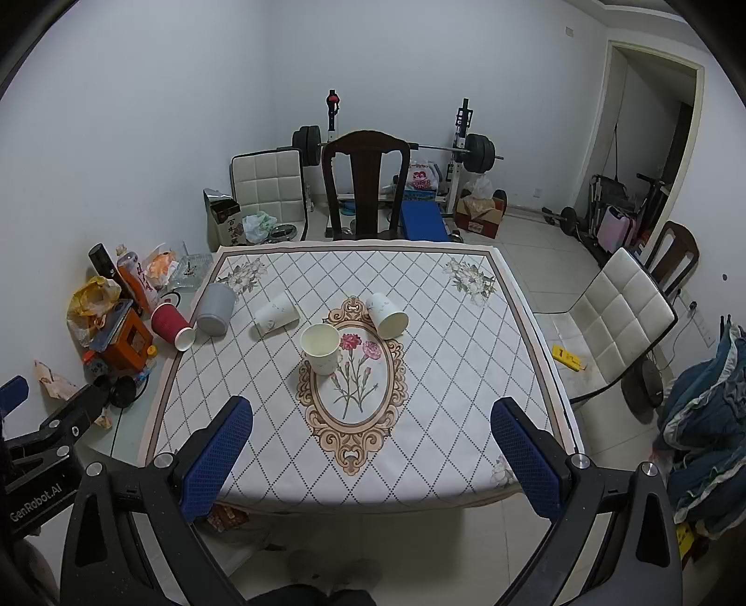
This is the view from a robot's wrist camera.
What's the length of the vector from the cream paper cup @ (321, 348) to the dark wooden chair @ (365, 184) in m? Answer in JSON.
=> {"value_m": 1.063}
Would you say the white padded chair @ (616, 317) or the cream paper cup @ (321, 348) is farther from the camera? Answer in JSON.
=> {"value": "white padded chair"}
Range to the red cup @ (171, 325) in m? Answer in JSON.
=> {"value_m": 0.551}
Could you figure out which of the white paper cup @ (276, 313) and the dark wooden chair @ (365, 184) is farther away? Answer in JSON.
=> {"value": "dark wooden chair"}
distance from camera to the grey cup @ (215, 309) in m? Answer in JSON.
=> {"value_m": 0.583}
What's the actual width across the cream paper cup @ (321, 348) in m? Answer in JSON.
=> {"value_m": 0.068}
